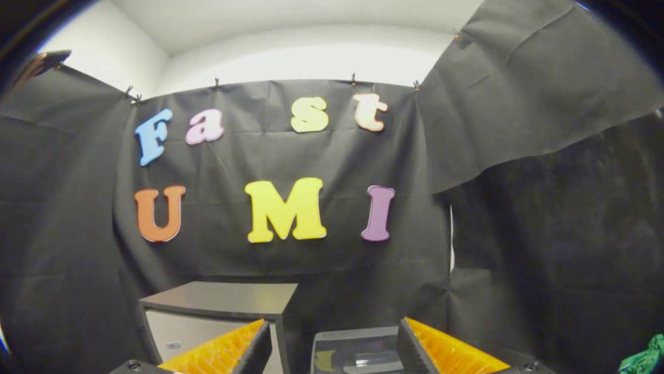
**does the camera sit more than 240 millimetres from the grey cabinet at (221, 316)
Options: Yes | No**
Yes

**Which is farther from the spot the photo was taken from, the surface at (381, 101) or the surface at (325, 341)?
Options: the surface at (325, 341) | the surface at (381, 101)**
the surface at (381, 101)

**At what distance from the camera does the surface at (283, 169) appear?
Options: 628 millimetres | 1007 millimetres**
1007 millimetres

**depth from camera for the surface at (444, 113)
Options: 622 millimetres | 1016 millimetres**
1016 millimetres

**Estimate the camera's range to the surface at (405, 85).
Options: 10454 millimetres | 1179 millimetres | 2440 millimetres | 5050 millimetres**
1179 millimetres

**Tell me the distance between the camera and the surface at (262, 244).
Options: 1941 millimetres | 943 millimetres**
943 millimetres

